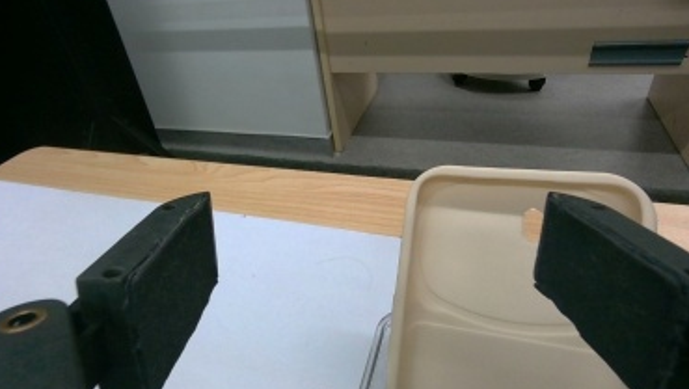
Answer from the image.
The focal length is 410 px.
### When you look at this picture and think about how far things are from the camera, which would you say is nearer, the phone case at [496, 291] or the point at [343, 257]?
the phone case at [496, 291]

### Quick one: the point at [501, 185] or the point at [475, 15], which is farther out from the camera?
the point at [475, 15]

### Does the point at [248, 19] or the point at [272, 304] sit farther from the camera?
the point at [248, 19]

